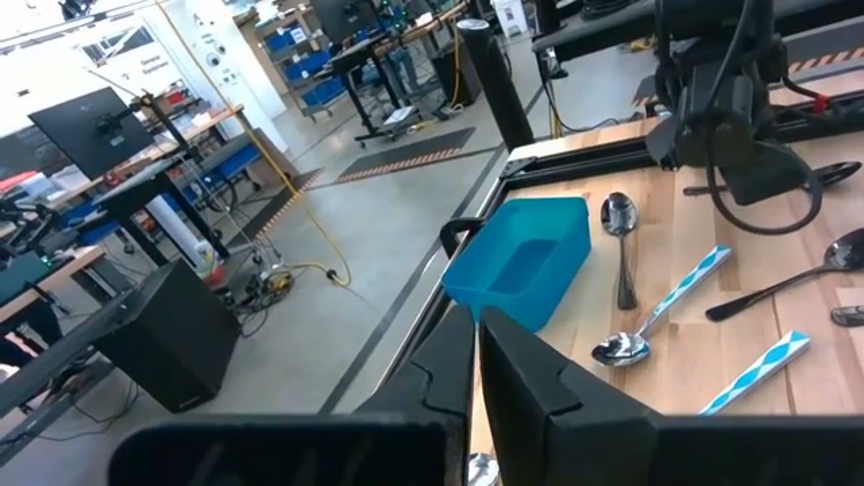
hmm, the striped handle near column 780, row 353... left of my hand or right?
right

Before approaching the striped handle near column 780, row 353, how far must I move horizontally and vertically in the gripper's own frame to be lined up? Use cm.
26.5 centimetres right, then 14.3 centimetres down

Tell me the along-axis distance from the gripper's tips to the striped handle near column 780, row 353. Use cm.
about 20.1 centimetres

